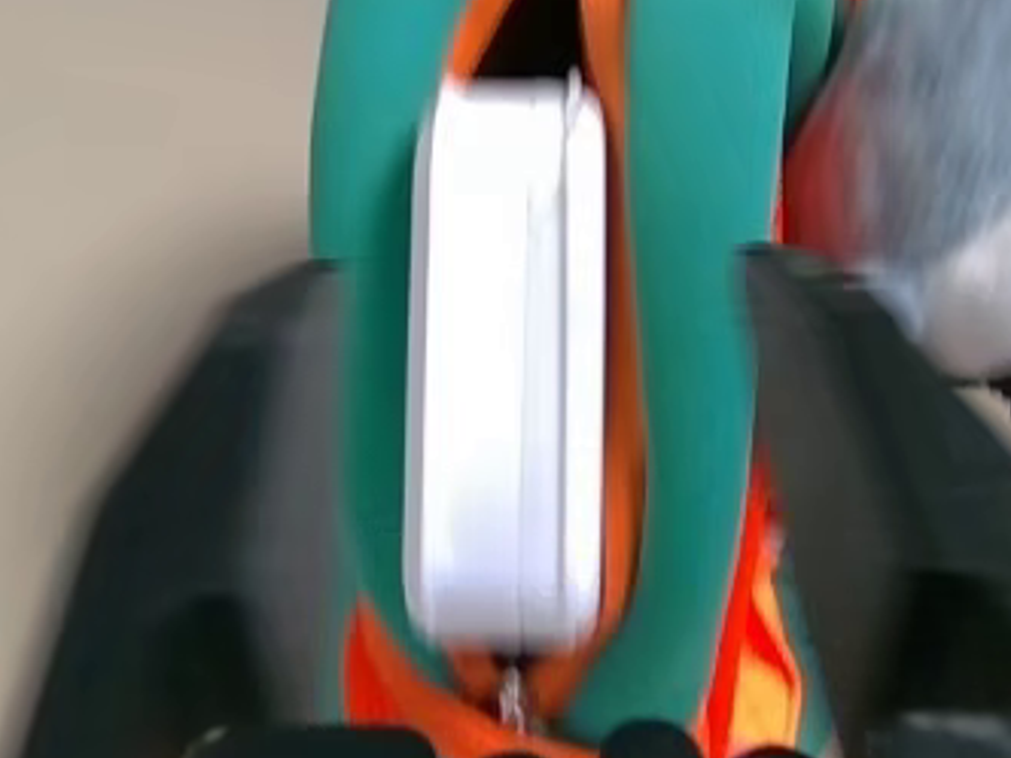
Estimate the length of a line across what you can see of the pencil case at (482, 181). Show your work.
Physical size ≈ 7.5 cm
Edge pixels: (313, 171), (775, 200)
Size in the image = √((775 - 313)² + (200 - 171)²) = 463 px
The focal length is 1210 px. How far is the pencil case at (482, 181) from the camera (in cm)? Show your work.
Distance = focal length · physical size / size in the image = 1210 · 7.5 / 463 = 19.6 cm
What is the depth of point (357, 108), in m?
0.199
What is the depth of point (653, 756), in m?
0.065
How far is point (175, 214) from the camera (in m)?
0.491
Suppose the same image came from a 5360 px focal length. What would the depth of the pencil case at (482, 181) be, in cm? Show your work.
Distance = focal length · physical size / size in the image = 5360 · 7.5 / 463 = 86.8 cm
